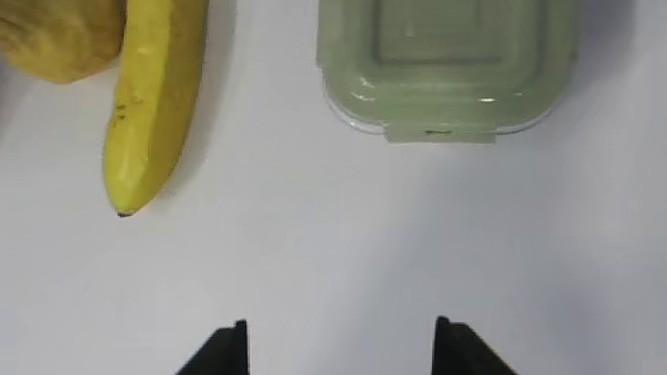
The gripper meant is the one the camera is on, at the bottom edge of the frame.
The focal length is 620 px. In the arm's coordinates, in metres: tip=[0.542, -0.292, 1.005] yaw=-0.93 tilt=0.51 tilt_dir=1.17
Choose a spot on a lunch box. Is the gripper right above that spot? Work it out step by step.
Lunch box: at (449, 38)
Where the gripper would land: (434, 289)
Offset right in the picture ≈ 0.012 m
Offset up in the picture ≈ 0.105 m
Picture right, in the arm's axes = (cos(yaw), sin(yaw)) = (cos(-0.93), sin(-0.93)) = (0.598, -0.802)
Picture up, in the arm's axes = (-sin(yaw), cos(yaw)) = (0.802, 0.598)
Move = offset right × picture right + offset up × picture up = 0.012 × (0.598, -0.802) + 0.105 × (0.802, 0.598) = (0.091, 0.053) m
New position = tip + move = (0.542, -0.292) + (0.091, 0.053) = (0.633, -0.239) m
Length of the move = √(0.091² + 0.053²) = 0.105 m
Lined up (within 0.02 m)? 0.105 ≥ 0.02, so no
